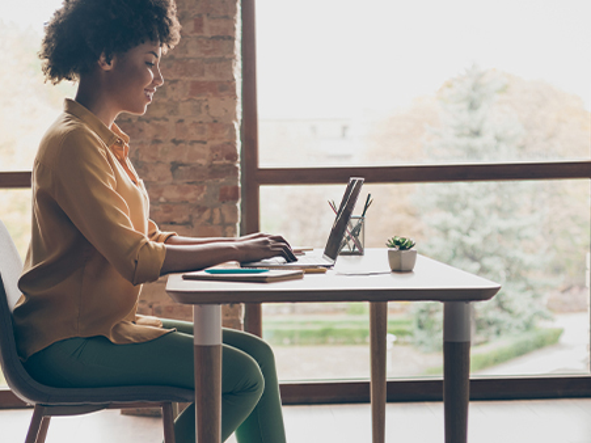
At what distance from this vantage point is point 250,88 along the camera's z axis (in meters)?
3.07

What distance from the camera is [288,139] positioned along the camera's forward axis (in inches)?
123

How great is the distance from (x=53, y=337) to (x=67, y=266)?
15cm

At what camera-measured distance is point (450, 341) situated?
58.9 inches

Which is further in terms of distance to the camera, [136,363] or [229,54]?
[229,54]

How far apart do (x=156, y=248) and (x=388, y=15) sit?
1.99 metres

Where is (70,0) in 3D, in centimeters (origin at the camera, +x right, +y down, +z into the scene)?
(-55, -53, 175)

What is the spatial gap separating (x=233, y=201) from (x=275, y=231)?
28 cm

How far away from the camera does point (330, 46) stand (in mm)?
3121

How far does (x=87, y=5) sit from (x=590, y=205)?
2.36m

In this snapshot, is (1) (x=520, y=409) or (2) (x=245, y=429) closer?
(2) (x=245, y=429)

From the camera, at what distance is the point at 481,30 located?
3.14m

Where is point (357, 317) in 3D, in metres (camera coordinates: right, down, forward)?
(0.26, 0.41, 3.09)

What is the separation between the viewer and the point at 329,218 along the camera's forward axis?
315 centimetres

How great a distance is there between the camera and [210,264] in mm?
1602

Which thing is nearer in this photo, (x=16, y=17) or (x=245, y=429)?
(x=245, y=429)

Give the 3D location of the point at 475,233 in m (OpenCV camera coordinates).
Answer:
(0.77, 0.05, 3.15)

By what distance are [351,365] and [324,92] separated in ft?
3.84

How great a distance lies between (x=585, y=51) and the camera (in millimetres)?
3170

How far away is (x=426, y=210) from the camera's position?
314cm

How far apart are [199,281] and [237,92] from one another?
1.54 m
